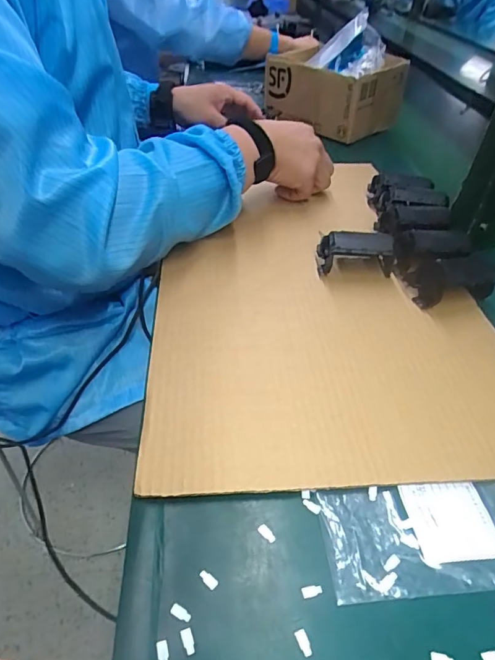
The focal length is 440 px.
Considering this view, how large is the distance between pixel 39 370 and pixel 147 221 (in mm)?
257

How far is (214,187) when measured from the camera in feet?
1.385

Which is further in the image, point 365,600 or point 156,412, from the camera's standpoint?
point 156,412

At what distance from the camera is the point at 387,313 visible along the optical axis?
1.354 feet

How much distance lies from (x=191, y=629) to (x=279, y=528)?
2.74 inches

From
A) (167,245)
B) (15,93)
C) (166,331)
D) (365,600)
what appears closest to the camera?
(365,600)

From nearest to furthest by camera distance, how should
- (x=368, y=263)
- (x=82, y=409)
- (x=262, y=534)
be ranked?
(x=262, y=534), (x=368, y=263), (x=82, y=409)

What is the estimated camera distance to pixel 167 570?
241mm

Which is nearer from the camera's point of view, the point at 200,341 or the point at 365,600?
the point at 365,600

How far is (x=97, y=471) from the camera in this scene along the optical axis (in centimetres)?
104.0

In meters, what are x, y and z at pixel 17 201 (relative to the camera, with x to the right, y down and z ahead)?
(-0.167, -0.094, 0.321)

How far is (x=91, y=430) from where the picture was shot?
545 mm

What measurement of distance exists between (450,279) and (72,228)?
1.054 feet

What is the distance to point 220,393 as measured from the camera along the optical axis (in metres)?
0.327

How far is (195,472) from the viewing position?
0.278 metres

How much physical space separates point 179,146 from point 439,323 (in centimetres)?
29.4

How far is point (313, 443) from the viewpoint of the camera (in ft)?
0.976

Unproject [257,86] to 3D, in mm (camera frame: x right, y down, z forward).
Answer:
(22, -561, 1018)

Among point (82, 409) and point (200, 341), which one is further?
point (82, 409)

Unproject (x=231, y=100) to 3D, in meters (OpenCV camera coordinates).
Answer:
(-0.025, -0.368, 0.707)

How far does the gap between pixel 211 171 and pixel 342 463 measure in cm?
29.0

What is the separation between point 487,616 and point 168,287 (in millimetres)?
338

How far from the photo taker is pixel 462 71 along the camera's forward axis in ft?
7.239
